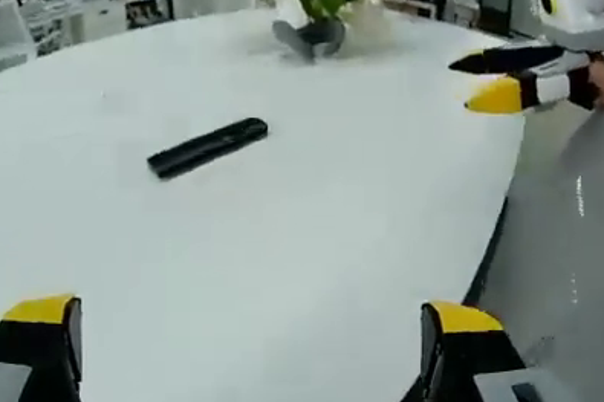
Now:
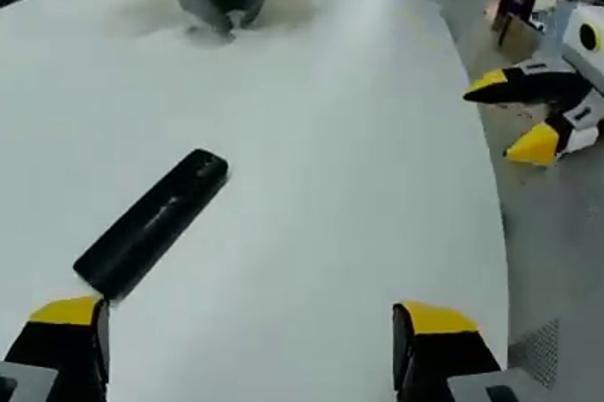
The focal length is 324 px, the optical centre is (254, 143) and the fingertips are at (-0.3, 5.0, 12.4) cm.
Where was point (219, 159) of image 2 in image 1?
[263, 124]
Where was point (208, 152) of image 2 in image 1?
[258, 119]
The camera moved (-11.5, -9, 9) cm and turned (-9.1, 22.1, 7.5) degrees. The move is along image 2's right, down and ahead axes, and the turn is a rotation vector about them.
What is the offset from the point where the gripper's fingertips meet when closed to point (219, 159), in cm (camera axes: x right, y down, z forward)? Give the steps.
Match in image 1: (263, 124)
Lens distortion: small
Corrected for the turn = (263, 124) rotated by (9.1, -22.1, -7.5) degrees = (125, 75)
Disparity in x = 125 - 219 = -94 px
Pixels from centre = 125 - 254 = -129 px
Depth = (focal length * move right - pixels from centre * move ahead) / disparity = (324 * (-11.5) - (-129) * 9) / (-94) = (-3726 - (-1161)) / (-94) = -2565 / (-94) = 27.3 cm
Right of the camera = (x - centre x) * depth / focal length = (219 - 254) * 27.3 / 324 = -2.9 cm
Down from the camera = (y - centre y) * depth / focal length = (159 - 143) * 27.3 / 324 = 1.3 cm
From the fingertips = (right, down, depth) - fingertips = (-2.9, 1.3, 27.3) - (-0.3, 5.0, 12.4) = (-2.6, -3.7, 14.9) cm
Would the fingertips close on that exact spot? no
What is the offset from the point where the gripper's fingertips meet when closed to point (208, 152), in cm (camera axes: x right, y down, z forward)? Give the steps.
Match in image 1: (258, 119)
Lens distortion: small
Corrected for the turn = (258, 119) rotated by (9.1, -22.1, -7.5) degrees = (118, 70)
Disparity in x = 118 - 208 = -90 px
Pixels from centre = 118 - 254 = -136 px
Depth = (focal length * move right - pixels from centre * move ahead) / disparity = (324 * (-11.5) - (-136) * 9) / (-90) = (-3726 - (-1224)) / (-90) = -2502 / (-90) = 27.8 cm
Right of the camera = (x - centre x) * depth / focal length = (208 - 254) * 27.8 / 324 = -3.9 cm
Down from the camera = (y - centre y) * depth / focal length = (152 - 143) * 27.8 / 324 = 0.8 cm
From the fingertips = (right, down, depth) - fingertips = (-3.9, 0.8, 27.8) - (-0.3, 5.0, 12.4) = (-3.6, -4.2, 15.4) cm
Would the fingertips close on that exact spot? no
